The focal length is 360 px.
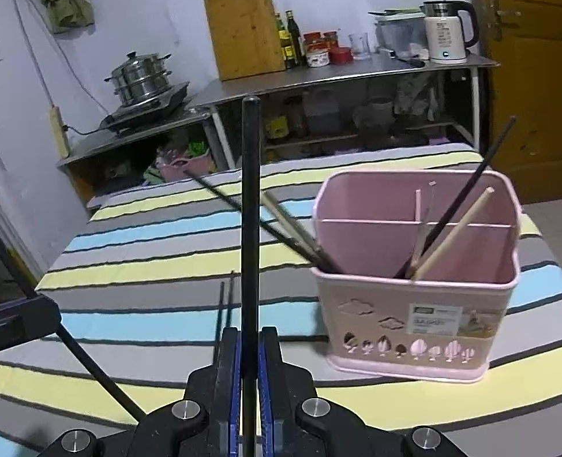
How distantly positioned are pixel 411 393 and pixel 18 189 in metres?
1.470

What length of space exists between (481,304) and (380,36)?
1.562 m

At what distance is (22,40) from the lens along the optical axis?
1.087m

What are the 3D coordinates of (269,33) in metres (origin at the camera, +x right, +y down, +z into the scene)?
(-0.031, -0.863, 1.408)

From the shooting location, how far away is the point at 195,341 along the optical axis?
0.352 m

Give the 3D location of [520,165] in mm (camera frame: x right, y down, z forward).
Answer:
(1126, -307, 1367)

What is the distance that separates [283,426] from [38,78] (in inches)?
66.75

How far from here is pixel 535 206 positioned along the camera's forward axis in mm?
1451

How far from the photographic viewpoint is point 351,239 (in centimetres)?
26.4

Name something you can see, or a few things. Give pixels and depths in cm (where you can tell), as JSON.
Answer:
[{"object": "striped table", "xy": [362, 411]}, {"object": "pink divided utensil holder", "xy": [417, 318], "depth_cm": 22.9}]

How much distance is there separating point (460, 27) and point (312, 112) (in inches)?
30.12

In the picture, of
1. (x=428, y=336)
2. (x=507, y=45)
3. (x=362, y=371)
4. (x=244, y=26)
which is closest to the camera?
(x=428, y=336)

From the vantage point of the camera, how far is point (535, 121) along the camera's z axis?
1.241 metres

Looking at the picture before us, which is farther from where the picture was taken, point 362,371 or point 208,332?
point 208,332

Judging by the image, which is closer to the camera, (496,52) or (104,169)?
(496,52)

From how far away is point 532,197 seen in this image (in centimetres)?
145.0

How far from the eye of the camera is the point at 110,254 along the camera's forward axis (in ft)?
1.757

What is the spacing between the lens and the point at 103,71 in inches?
61.47
